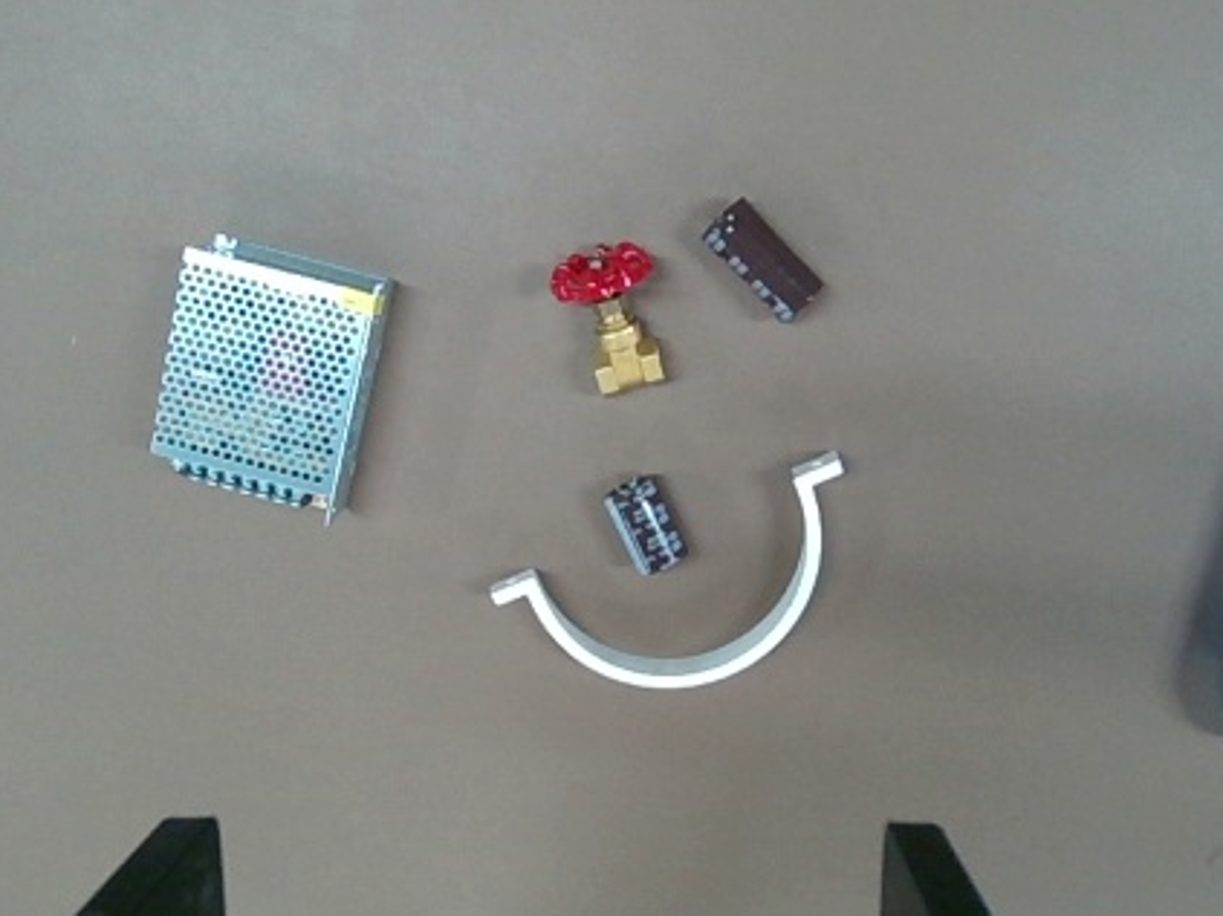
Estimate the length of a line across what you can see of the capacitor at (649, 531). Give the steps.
True size ≈ 5.1 cm
Edges: (627, 482), (666, 568)
Size in the image = √((666 − 627)² + (568 − 482)²) = 94 px
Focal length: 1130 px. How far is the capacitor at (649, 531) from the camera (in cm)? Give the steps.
Depth = focal length × true size / size in the image = 1130 × 5.1 / 94 = 61.3 cm
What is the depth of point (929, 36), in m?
0.559
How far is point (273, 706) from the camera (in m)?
0.644
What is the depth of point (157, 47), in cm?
57.3
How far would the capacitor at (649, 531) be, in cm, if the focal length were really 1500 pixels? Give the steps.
Depth = focal length × true size / size in the image = 1500 × 5.1 / 94 = 81.4 cm
